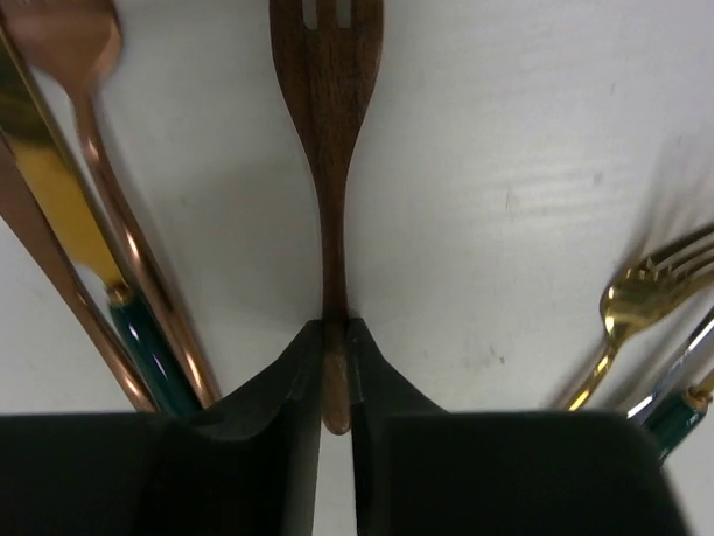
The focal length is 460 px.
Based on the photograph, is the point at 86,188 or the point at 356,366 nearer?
the point at 356,366

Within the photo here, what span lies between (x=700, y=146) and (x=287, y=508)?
0.415ft

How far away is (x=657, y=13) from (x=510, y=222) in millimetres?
56

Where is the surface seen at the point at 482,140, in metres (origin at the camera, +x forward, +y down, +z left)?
(0.115, -0.032, -0.031)

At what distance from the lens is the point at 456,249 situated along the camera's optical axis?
0.438 ft

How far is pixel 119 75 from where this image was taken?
0.358 feet

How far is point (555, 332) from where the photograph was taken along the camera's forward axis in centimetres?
14.9

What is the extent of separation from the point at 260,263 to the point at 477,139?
7.0cm

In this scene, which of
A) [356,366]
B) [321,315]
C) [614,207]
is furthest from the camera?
[321,315]

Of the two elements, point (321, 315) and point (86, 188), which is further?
point (321, 315)

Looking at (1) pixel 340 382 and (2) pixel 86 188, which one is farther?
(1) pixel 340 382

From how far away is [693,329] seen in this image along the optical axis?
146mm

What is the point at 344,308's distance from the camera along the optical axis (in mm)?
144

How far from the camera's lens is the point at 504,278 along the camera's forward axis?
138 millimetres

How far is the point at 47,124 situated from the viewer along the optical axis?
0.114 meters

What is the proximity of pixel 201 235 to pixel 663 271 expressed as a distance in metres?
0.134

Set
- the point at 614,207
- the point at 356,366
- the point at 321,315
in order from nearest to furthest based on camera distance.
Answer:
the point at 356,366 → the point at 614,207 → the point at 321,315

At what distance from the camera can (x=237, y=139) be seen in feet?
0.384

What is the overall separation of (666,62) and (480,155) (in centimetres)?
4.5

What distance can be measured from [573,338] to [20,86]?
6.75 inches

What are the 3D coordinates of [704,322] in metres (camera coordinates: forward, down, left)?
(0.143, 0.017, -0.109)

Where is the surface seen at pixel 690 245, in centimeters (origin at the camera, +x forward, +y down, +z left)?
(12.8, -0.6, -9.3)

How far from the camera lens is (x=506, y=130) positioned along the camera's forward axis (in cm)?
11.4
